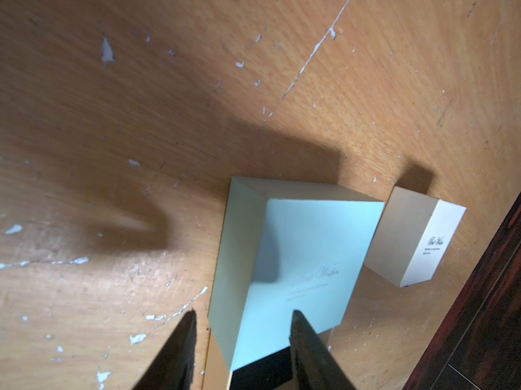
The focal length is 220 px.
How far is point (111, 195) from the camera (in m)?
0.095
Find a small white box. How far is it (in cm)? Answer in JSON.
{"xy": [418, 222], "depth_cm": 19.1}
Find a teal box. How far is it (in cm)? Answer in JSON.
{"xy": [299, 229], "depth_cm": 10.7}
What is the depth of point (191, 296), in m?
0.135
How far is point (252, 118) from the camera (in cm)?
11.6
